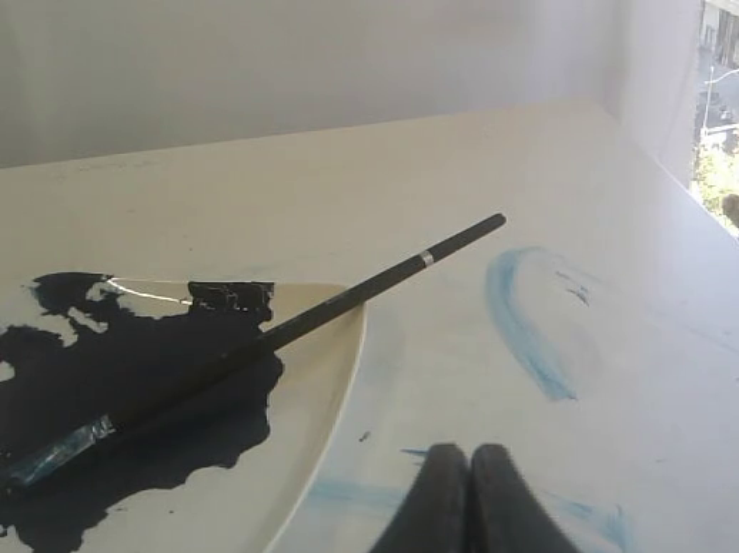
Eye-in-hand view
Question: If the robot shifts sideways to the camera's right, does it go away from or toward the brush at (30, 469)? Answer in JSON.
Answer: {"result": "away from"}

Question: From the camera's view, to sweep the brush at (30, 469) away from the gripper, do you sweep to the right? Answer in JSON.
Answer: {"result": "no"}

